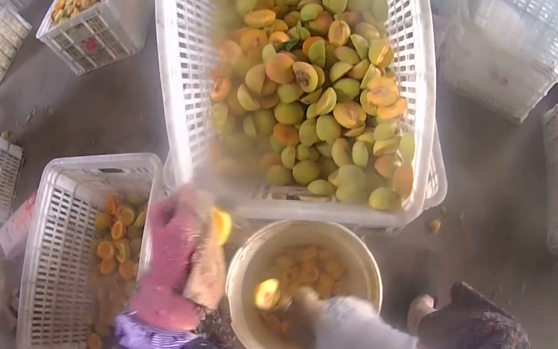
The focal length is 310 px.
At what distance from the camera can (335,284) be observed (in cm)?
65.1

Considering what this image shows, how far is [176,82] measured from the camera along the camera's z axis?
0.413 m

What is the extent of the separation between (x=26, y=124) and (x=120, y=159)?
0.862 meters

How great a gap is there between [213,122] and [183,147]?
109mm

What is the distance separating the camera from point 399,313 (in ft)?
2.557

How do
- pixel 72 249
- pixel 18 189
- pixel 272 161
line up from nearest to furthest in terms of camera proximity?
1. pixel 272 161
2. pixel 72 249
3. pixel 18 189

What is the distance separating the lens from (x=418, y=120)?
402 mm

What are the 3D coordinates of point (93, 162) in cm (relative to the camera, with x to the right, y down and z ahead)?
(-39.2, -4.0, 58.3)

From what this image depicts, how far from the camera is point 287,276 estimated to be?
2.202ft

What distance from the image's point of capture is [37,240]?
0.541 metres

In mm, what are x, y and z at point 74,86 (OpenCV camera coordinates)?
(-745, -364, 958)

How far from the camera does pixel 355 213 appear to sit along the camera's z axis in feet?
1.415

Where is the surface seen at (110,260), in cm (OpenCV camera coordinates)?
(-43.1, 21.0, 69.1)

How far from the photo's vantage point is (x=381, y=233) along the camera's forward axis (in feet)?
2.452

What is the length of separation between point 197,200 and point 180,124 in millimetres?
200

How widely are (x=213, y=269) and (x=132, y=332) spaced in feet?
0.307

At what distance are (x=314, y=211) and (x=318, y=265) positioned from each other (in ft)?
0.910

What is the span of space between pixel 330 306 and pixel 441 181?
335 millimetres

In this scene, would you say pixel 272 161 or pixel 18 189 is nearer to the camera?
pixel 272 161

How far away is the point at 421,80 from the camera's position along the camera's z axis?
381 mm

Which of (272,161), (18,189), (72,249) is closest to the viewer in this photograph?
(272,161)

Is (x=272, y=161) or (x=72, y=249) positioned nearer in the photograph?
(x=272, y=161)
